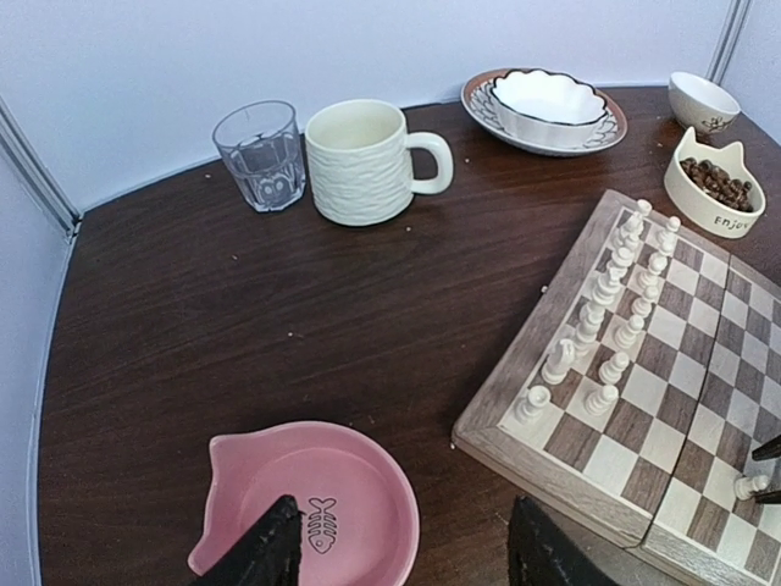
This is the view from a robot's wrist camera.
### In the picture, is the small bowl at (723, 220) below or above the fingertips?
above

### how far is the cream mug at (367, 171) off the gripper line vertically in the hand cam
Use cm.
5 cm up

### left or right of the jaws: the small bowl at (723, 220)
right

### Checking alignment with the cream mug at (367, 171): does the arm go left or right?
left

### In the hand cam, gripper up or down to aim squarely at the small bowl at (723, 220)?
up

